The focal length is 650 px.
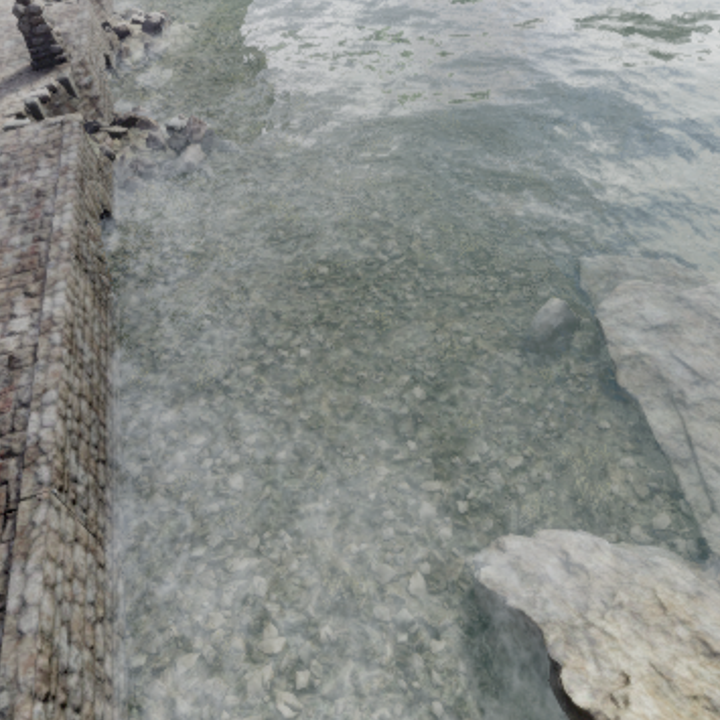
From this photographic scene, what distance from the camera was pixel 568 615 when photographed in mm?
6116

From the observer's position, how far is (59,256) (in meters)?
9.10

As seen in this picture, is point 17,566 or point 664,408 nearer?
point 17,566

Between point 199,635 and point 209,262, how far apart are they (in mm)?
6479

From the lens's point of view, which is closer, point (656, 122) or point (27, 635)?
point (27, 635)

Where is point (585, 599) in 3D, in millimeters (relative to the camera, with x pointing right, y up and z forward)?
(2167, -2259, 6327)

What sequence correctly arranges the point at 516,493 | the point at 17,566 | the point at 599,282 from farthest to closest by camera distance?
the point at 599,282, the point at 516,493, the point at 17,566

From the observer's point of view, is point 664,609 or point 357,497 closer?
point 664,609

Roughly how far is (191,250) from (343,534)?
21.1 ft

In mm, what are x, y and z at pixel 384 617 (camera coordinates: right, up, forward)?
(277, -2675, 7079)

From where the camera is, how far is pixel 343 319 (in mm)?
10282

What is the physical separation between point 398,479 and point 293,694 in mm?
2600

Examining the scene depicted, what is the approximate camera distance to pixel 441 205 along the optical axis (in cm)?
1217

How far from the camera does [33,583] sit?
5822 millimetres

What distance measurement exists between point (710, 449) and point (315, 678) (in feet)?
16.8

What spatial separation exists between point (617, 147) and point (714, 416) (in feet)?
23.4

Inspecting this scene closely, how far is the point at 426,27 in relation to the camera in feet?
60.2

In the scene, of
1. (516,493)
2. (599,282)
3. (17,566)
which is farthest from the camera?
(599,282)

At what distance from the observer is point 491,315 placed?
32.8 feet

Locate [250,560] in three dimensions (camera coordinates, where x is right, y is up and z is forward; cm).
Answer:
(-122, -224, 766)

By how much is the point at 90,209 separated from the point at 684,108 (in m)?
12.2

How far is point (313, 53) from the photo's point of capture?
1789 cm

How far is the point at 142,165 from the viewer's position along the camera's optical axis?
1353cm
